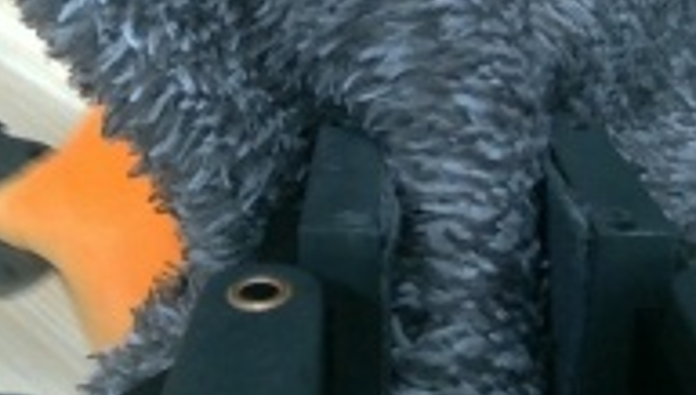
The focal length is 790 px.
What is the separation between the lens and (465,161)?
85 millimetres

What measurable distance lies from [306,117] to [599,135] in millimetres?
34

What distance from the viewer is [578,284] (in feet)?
0.253

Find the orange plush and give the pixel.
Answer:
(96, 226)

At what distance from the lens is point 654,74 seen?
0.368ft

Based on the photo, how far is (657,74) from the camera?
11.2 cm

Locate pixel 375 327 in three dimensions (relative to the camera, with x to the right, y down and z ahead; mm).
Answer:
(3, 12, 76)

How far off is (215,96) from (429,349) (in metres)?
0.035

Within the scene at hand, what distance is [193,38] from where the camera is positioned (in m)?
0.084

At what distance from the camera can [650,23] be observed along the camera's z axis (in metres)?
0.108

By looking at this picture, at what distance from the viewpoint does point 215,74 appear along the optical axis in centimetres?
8.6

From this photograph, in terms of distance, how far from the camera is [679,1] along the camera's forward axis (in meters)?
0.111

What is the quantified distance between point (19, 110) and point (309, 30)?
199 mm

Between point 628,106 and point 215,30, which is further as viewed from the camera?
point 628,106

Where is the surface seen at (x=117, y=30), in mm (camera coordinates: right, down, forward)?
(-24, -17, 81)

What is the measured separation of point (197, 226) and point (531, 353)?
0.125ft

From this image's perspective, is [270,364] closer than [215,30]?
Yes
